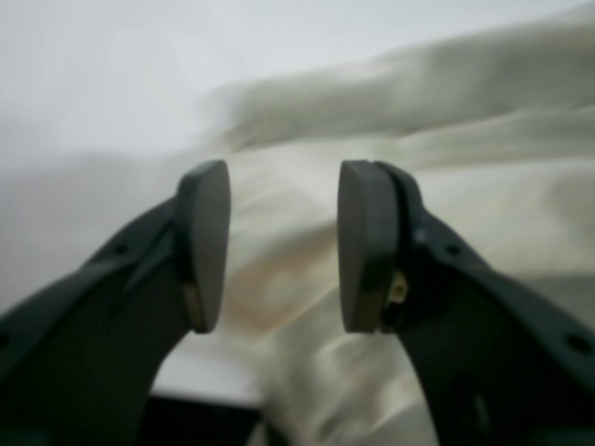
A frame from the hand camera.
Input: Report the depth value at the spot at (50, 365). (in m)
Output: approx. 0.060 meters
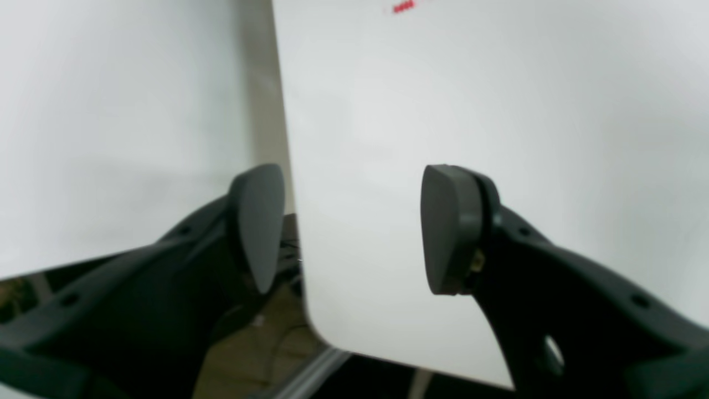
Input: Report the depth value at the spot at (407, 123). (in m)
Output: approx. 0.302 meters
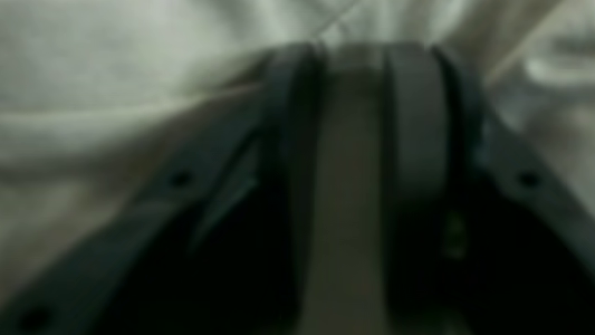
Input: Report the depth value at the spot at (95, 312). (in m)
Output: approx. 0.064 meters
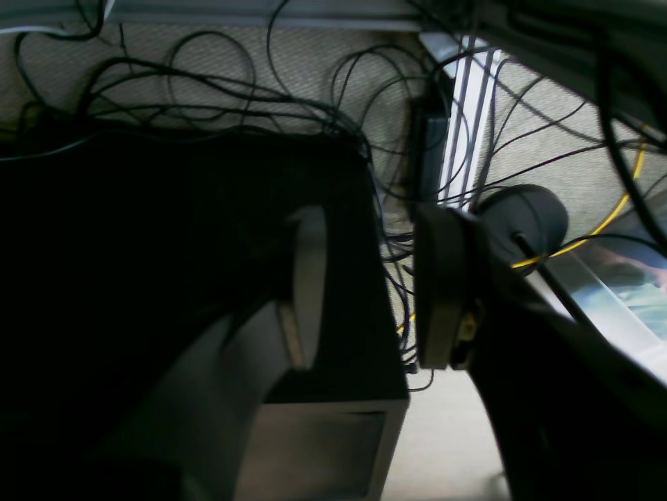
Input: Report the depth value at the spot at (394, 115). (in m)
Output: approx. 0.618 meters
